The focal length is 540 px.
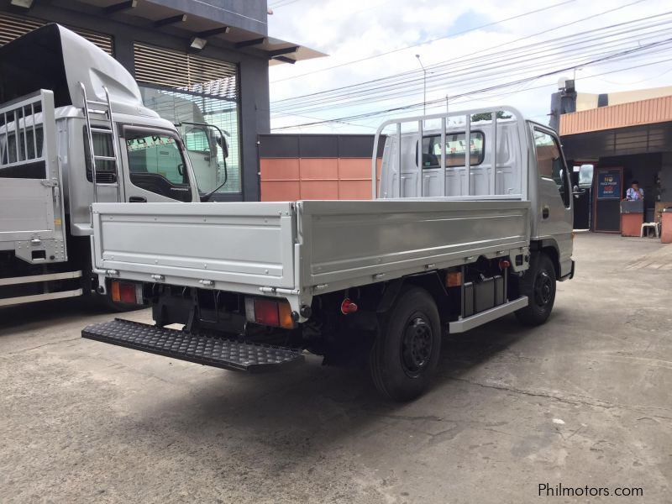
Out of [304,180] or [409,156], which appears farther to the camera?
[304,180]

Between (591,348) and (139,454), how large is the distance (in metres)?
4.58

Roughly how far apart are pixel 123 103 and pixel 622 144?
1727 centimetres

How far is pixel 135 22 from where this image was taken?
12.8 m

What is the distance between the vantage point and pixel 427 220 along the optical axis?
411cm

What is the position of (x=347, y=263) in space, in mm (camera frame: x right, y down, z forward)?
(71, 71, 3404)

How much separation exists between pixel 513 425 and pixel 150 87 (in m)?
12.5

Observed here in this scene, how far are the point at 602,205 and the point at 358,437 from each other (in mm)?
19942

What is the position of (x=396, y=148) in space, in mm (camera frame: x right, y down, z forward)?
(782, -1332, 6945)

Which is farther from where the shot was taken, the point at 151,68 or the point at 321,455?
the point at 151,68

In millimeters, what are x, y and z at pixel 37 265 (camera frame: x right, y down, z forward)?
(-3861, 179, 6992)

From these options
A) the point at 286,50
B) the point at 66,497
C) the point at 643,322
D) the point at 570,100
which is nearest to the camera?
the point at 66,497

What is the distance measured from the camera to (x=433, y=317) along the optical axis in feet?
14.6

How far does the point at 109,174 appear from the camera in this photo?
286 inches

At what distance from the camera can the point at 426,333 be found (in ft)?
14.3

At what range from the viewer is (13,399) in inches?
177

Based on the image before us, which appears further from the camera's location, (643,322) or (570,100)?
(570,100)

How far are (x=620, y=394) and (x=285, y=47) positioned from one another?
14070mm

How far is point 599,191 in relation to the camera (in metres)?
20.6

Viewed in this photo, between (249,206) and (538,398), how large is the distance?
2.78 m

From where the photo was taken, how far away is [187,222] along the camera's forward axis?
3.74 metres

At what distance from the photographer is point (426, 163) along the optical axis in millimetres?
6797

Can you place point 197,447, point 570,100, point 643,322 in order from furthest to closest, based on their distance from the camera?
point 570,100, point 643,322, point 197,447
